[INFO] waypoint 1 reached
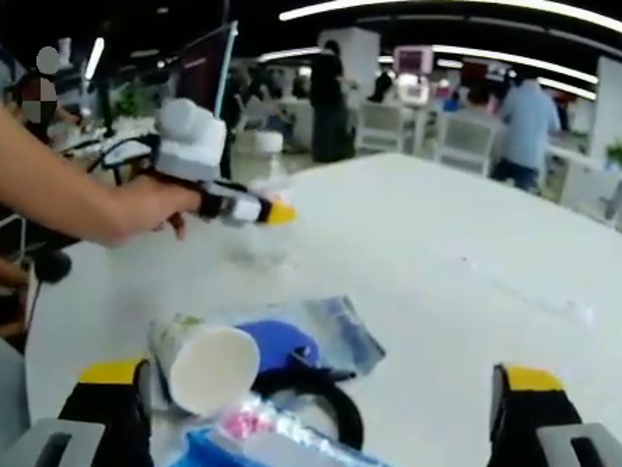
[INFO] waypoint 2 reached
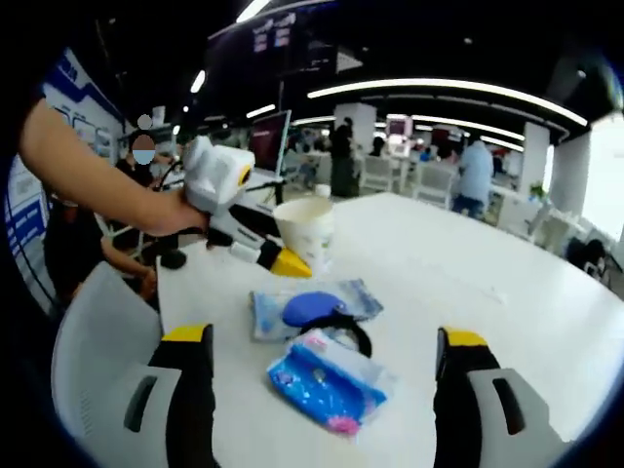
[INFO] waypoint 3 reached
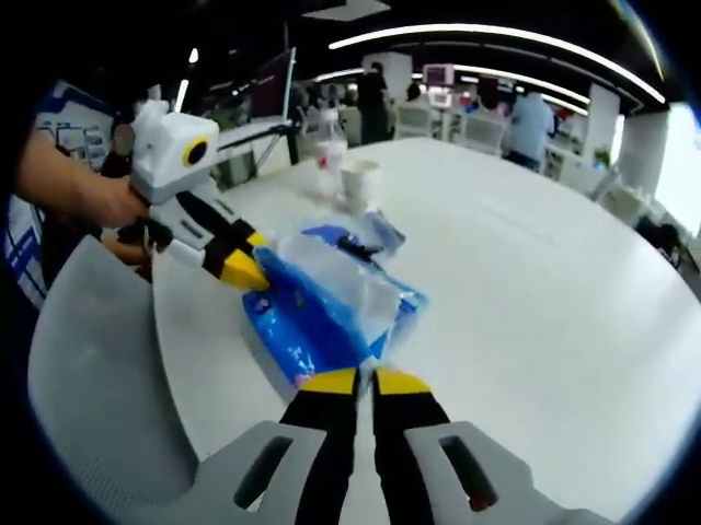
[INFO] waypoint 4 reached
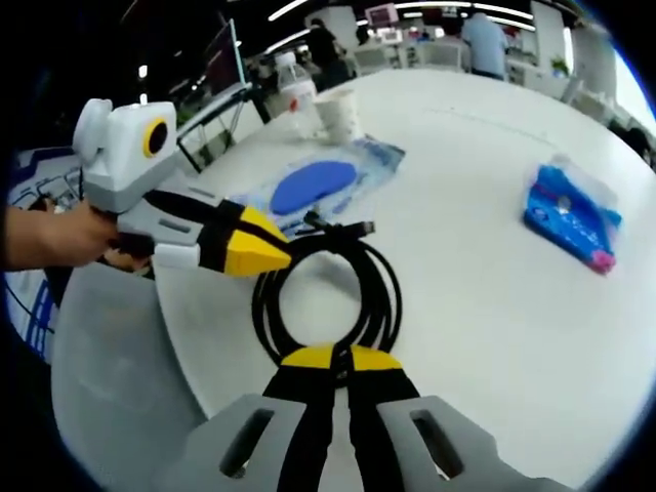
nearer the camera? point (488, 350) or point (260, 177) point (488, 350)
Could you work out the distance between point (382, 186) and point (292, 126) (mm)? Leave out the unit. 364
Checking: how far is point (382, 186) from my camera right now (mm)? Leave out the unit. 234
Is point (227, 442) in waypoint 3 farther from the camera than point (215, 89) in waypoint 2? No.
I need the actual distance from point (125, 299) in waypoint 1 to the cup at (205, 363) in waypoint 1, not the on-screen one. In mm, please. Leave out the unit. 224
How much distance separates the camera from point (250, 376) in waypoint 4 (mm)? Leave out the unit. 146
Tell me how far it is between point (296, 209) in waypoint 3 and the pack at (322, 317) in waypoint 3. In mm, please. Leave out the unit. 333
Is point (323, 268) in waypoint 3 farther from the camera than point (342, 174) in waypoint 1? No.
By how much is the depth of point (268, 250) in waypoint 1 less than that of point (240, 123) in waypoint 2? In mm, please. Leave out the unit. 4413
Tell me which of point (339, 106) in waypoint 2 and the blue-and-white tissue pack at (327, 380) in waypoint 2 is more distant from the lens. point (339, 106) in waypoint 2
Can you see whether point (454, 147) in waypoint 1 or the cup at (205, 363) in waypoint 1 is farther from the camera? point (454, 147) in waypoint 1
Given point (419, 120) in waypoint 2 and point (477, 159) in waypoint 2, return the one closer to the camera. point (477, 159) in waypoint 2
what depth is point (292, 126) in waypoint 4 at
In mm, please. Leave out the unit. 464
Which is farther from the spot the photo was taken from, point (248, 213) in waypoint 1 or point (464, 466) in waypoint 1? point (248, 213) in waypoint 1
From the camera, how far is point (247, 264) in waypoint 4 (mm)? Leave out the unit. 137
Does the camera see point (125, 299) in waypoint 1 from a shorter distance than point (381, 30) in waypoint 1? Yes.
